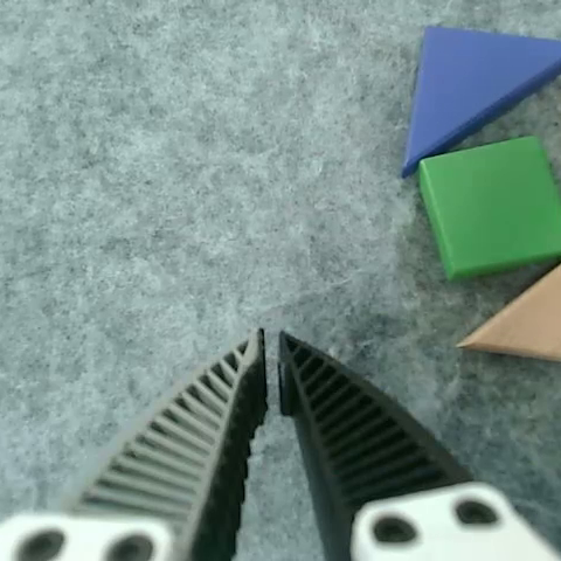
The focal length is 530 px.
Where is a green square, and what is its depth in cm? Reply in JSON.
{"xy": [496, 205], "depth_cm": 14.7}
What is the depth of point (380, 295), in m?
0.152
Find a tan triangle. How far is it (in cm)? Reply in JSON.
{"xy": [545, 318], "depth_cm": 14.0}
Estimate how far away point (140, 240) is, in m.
0.159
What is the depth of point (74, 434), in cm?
14.7
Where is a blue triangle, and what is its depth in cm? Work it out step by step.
Location: (473, 82)
Edge pixels: (439, 26), (498, 116)
Span in the image = √((498 − 439)² + (116 − 26)²) = 108 px
Actual span ≈ 3.3 cm
Depth = focal length × actual span / span in the image = 530 × 3.3 / 108 = 16.2 cm
